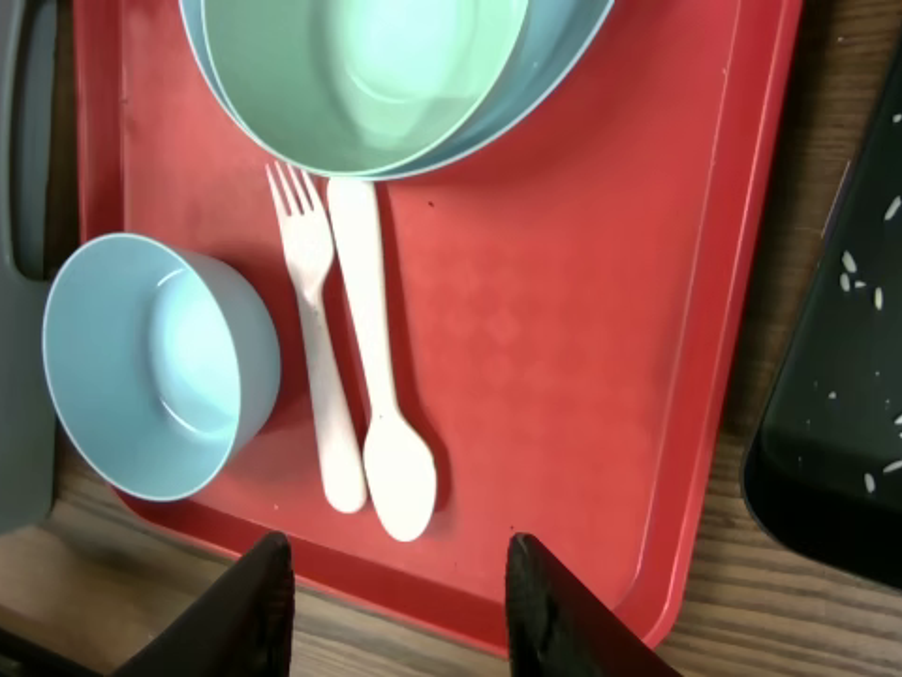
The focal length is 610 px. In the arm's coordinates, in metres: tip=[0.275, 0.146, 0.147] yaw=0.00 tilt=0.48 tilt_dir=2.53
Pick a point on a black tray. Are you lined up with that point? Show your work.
Black tray: pixel (874, 356)
Going straight down, the gripper lands at: (556, 369)
Offset right in the image ≈ 0.100 m
Offset up in the image ≈ 0.014 m
Image right, in the arm's axes = (cos(yaw), sin(yaw)) = (cos(0.00), sin(0.00)) = (1.000, 0.000)
Image up, in the arm's axes = (-sin(yaw), cos(yaw)) = (0.000, 1.000)
Move = offset right × image right + offset up × image up = 0.100 × (1.000, 0.000) + 0.014 × (0.000, 1.000) = (0.100, 0.014) m
Goal = tip + move = (0.275, 0.146) + (0.100, 0.014) = (0.375, 0.160) m
Distance to move = √(0.100² + 0.014²) = 0.101 m
Lined up (within 0.02 m)? 0.101 ≥ 0.02, so no
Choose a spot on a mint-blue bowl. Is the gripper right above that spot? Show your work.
Mint-blue bowl: pixel (160, 341)
Going straight down, the gripper lands at: (556, 369)
Offset right in the image ≈ -0.203 m
Offset up in the image ≈ -0.004 m
Image right, in the arm's axes = (cos(yaw), sin(yaw)) = (cos(0.00), sin(0.00)) = (1.000, 0.000)
Image up, in the arm's axes = (-sin(yaw), cos(yaw)) = (0.000, 1.000)
Move = offset right × image right + offset up × image up = -0.203 × (1.000, 0.000) + (-0.004) × (0.000, 1.000) = (-0.203, -0.004) m
Goal = tip + move = (0.275, 0.146) + (-0.203, -0.004) = (0.072, 0.142) m
Distance to move = √((-0.203)² + (-0.004)²) = 0.203 m
Lined up (within 0.02 m)? 0.203 ≥ 0.02, so no
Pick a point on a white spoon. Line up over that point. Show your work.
White spoon: pixel (397, 457)
Going straight down, the gripper lands at: (556, 369)
Offset right in the image ≈ -0.063 m
Offset up in the image ≈ -0.043 m
Image right, in the arm's axes = (cos(yaw), sin(yaw)) = (cos(0.00), sin(0.00)) = (1.000, 0.000)
Image up, in the arm's axes = (-sin(yaw), cos(yaw)) = (0.000, 1.000)
Move = offset right × image right + offset up × image up = -0.063 × (1.000, 0.000) + (-0.043) × (0.000, 1.000) = (-0.063, -0.043) m
Goal = tip + move = (0.275, 0.146) + (-0.063, -0.043) = (0.212, 0.103) m
Distance to move = √((-0.063)² + (-0.043)²) = 0.076 m
Lined up before moving (within 0.02 m)? 0.076 ≥ 0.02, so no
